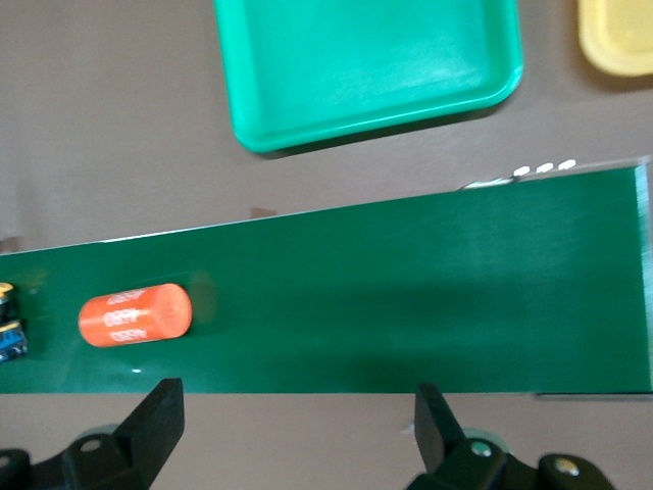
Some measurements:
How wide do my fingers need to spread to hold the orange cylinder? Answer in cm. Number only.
4.5

